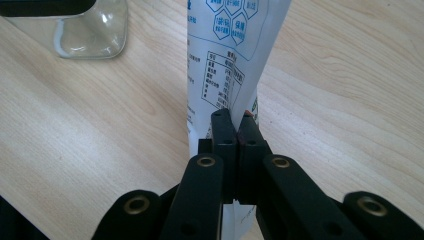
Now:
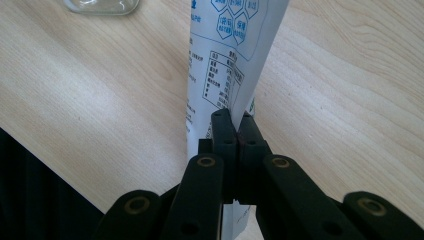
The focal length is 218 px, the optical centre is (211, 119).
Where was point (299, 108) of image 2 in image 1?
[282, 134]
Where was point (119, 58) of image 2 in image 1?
[104, 97]
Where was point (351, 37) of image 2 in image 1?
[321, 67]
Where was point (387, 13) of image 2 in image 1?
[348, 46]
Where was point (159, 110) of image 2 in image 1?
[143, 145]
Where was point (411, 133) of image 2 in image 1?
[396, 152]
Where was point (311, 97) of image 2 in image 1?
[292, 123]
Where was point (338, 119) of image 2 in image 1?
[322, 143]
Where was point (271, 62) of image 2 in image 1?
hidden
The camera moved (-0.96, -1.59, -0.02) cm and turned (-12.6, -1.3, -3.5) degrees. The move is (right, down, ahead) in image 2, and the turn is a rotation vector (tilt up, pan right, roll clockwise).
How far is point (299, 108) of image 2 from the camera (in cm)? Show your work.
In image 1: (282, 134)
Lens distortion: small
Without the rotation = (282, 134) rotated by (12.6, 1.3, 3.5) degrees = (288, 90)
Disparity in y = 90 − 108 = -18 px
Pixels from centre = 90 − 119 = -29 px
Depth = (focal length × move down − pixels from centre × move ahead) ÷ disparity = (218 × (-1.59) − (-29) × (-0.02)) ÷ (-18) = (-346.62 − 0.58) ÷ (-18) = -347.2 ÷ (-18) = 19.3 cm
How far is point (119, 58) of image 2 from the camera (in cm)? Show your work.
In image 1: (104, 97)
Lens distortion: small
Without the rotation = (104, 97) rotated by (12.6, 1.3, 3.5) degrees = (108, 40)
Disparity in y = 40 − 58 = -18 px
Pixels from centre = 40 − 119 = -79 px
Depth = (focal length × move down − pixels from centre × move ahead) ÷ disparity = (218 × (-1.59) − (-79) × (-0.02)) ÷ (-18) = (-346.62 − 1.58) ÷ (-18) = -348.2 ÷ (-18) = 19.3 cm
